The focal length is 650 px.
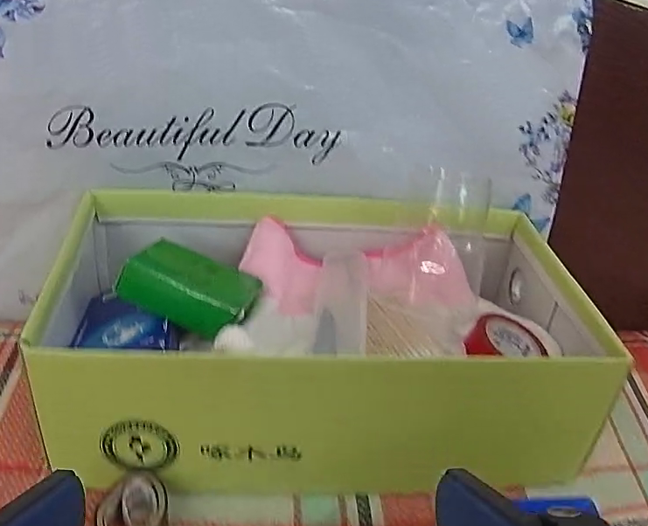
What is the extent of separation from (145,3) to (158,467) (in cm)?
24.5

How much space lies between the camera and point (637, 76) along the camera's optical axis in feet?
1.286

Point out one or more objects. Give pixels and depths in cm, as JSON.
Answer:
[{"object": "green box", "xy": [321, 419], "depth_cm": 27.8}, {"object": "small metal roll", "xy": [133, 520], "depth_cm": 25.9}]

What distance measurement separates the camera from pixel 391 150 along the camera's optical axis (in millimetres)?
394

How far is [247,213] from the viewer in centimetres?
39.6

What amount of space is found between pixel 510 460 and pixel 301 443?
110mm

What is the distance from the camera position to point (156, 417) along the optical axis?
267 mm

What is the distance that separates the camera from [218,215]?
39.4cm

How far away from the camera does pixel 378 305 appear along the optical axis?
38.4 cm

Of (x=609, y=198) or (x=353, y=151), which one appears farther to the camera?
(x=609, y=198)

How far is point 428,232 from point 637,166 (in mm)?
169

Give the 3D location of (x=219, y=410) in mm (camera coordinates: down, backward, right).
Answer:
(62, -269, -44)

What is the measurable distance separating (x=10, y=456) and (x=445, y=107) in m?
0.318

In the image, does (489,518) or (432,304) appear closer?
(489,518)

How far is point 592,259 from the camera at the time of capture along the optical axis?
1.493ft

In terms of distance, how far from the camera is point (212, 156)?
0.380 meters

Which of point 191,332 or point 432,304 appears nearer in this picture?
point 191,332

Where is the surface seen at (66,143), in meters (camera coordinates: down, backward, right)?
(-0.073, -0.361, -0.151)
